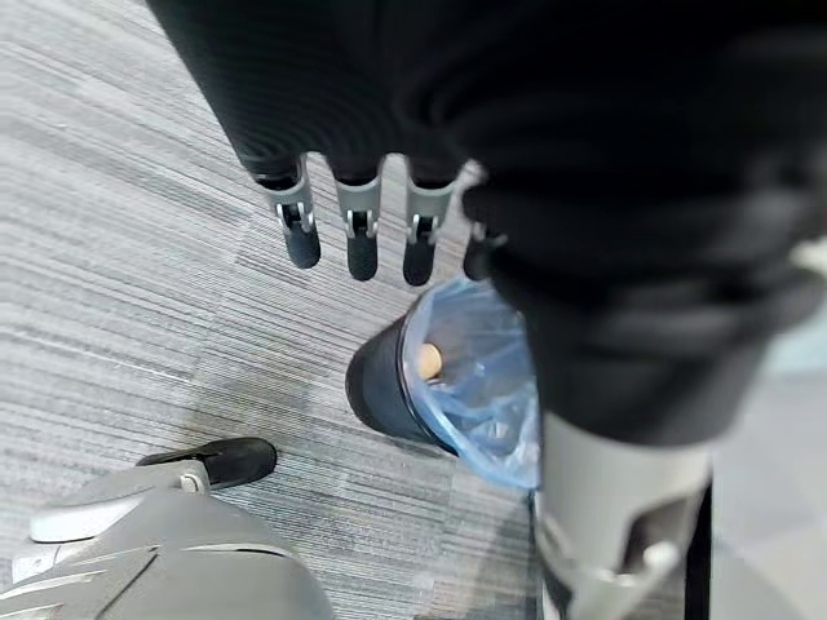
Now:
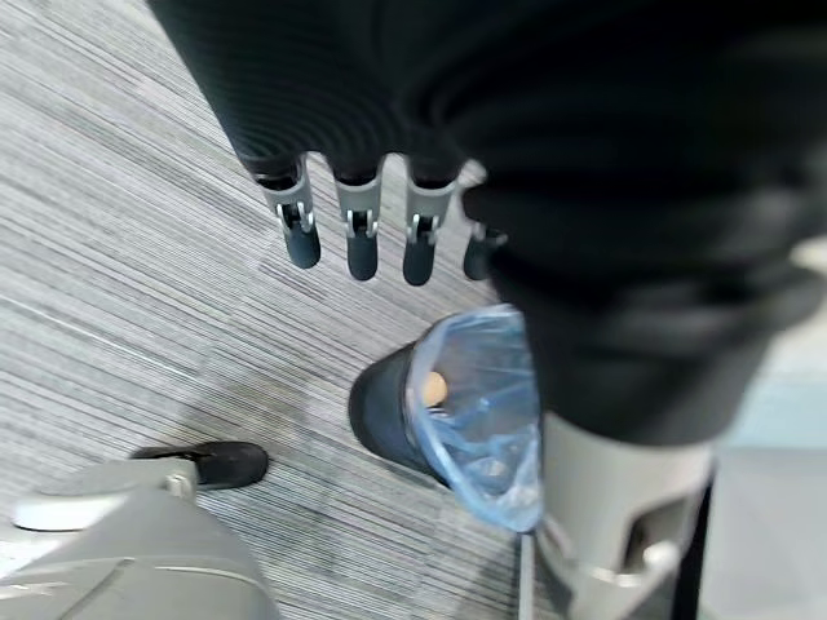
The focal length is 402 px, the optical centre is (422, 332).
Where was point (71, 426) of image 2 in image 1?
[72, 444]
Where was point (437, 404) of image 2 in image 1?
[434, 376]
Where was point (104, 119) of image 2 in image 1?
[51, 125]
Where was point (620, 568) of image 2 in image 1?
on the gripper
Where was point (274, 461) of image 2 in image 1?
[281, 452]
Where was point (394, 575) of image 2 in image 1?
[414, 546]
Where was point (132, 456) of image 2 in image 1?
[139, 464]
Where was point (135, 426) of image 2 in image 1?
[136, 436]
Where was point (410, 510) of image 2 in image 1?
[422, 482]
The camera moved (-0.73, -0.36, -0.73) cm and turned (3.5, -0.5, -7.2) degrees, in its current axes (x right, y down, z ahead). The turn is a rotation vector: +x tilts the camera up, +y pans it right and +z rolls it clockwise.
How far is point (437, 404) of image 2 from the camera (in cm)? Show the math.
Match in image 1: (434, 376)
Lens distortion: small
Corrected for the turn = (434, 376) rotated by (-3.5, 0.5, 7.2) degrees = (430, 402)
Parallax in x = 430 - 437 = -7 px, too small to triangulate
Estimated depth ~ 61.7 cm
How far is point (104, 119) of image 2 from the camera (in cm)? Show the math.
Match in image 1: (51, 125)
Lens distortion: small
Corrected for the turn = (51, 125) rotated by (-3.5, 0.5, 7.2) degrees = (95, 114)
Parallax in x = 95 - 104 = -9 px, too small to triangulate
Estimated depth ~ 54.3 cm
